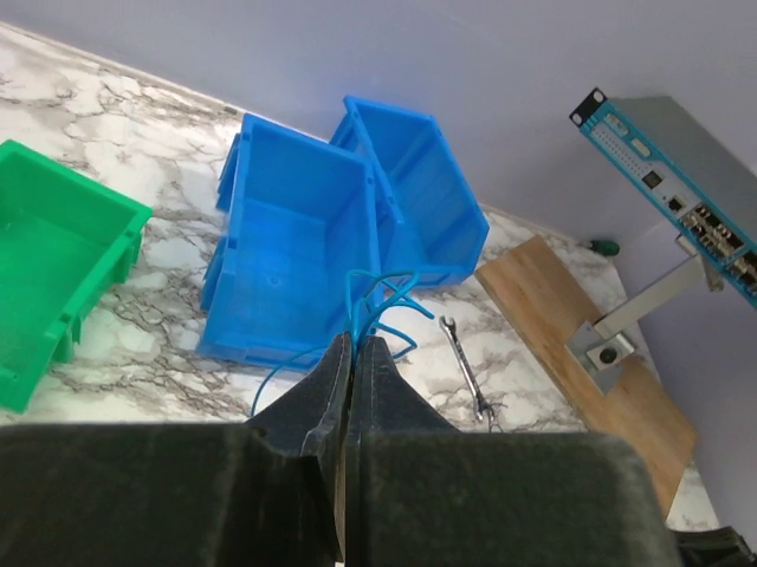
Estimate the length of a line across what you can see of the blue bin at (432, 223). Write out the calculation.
Physical span ≈ 26.0 cm
Edge pixels: (376, 102), (449, 284)
Apparent span = √((449 − 376)² + (284 − 102)²) = 196 px
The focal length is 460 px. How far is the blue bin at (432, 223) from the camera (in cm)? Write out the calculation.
Distance from the camera = focal length × physical span ÷ apparent span = 460 × 26.0 ÷ 196 = 61.0 cm
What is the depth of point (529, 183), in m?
0.818
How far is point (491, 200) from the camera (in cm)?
84.3
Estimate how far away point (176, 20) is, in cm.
54.6
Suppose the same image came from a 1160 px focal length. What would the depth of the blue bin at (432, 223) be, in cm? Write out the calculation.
Distance from the camera = focal length × physical span ÷ apparent span = 1160 × 26.0 ÷ 196 = 153.9 cm
